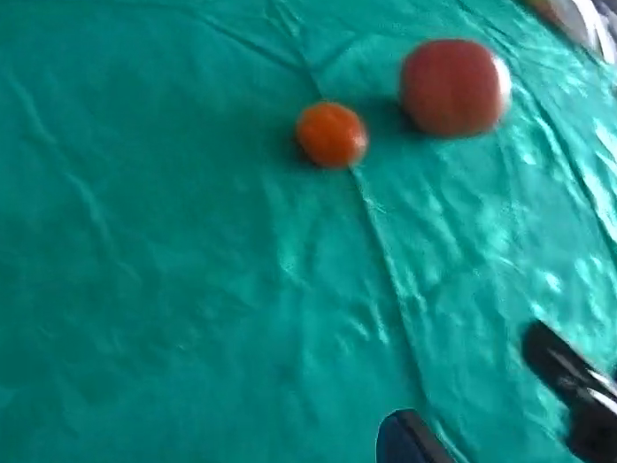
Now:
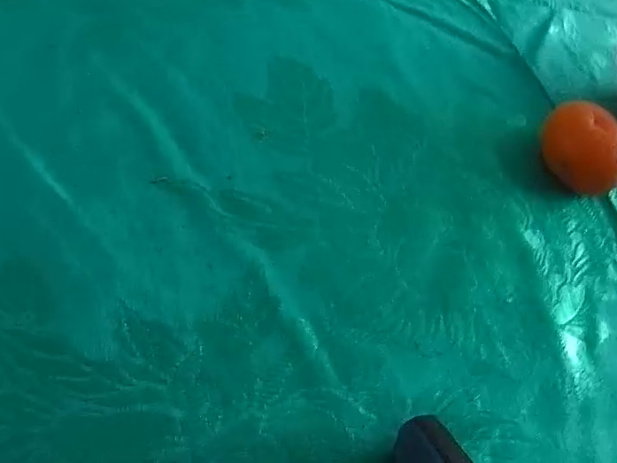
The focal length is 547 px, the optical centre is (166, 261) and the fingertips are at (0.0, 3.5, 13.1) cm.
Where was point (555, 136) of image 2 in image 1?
[304, 124]
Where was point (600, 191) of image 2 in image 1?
[340, 165]
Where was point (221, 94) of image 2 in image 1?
[74, 85]
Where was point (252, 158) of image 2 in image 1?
[85, 126]
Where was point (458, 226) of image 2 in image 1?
[216, 176]
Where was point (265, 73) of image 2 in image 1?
[105, 73]
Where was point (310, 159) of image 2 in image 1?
[121, 130]
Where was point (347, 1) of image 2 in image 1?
[178, 23]
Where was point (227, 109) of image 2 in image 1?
[76, 94]
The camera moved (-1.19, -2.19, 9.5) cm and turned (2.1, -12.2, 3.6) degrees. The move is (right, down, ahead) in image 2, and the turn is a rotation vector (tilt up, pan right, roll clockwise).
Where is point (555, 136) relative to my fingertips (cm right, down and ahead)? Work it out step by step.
Match in image 1: (304, 124)
Lens distortion: too large to triangulate
Depth by eye ≈ 14.3 cm
Right of the camera ≈ 12.8 cm
Down from the camera ≈ -4.1 cm
Offset = (right, down, depth) - fingertips = (12.8, -4.1, 14.3) - (0.0, 3.5, 13.1) = (12.8, -7.6, 1.2) cm
Is that point where the fingertips would close? no
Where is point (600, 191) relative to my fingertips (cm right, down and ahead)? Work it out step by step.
Match in image 1: (340, 165)
Lens distortion: too large to triangulate
Depth by eye ≈ 14.0 cm
Right of the camera ≈ 14.6 cm
Down from the camera ≈ -2.3 cm
Offset = (right, down, depth) - fingertips = (14.6, -2.3, 14.0) - (0.0, 3.5, 13.1) = (14.6, -5.8, 0.9) cm
Is that point where the fingertips would close? no
